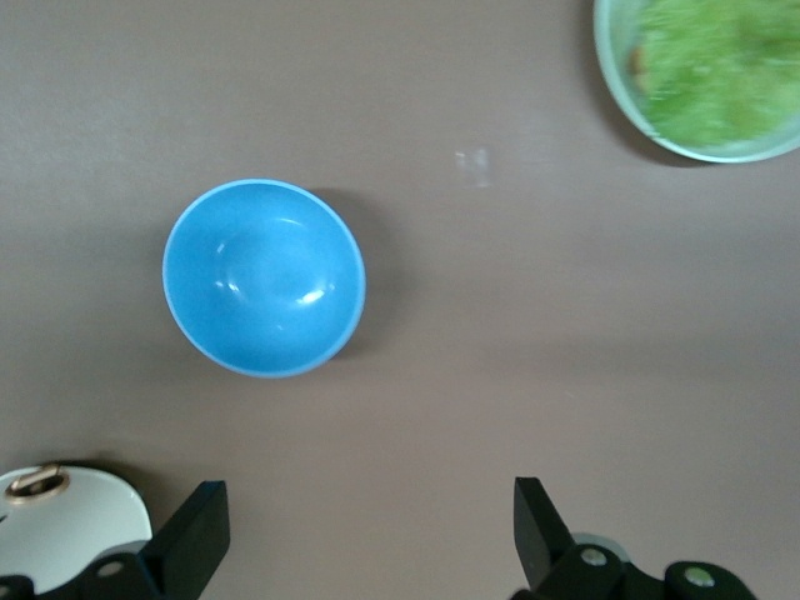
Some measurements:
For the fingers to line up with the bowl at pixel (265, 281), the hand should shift 9.6 centimetres left.
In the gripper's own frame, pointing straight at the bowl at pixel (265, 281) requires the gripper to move up.
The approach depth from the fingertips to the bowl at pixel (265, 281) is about 21.3 centimetres.
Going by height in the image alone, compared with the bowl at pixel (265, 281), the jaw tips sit lower.
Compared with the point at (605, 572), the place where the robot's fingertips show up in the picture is higher.
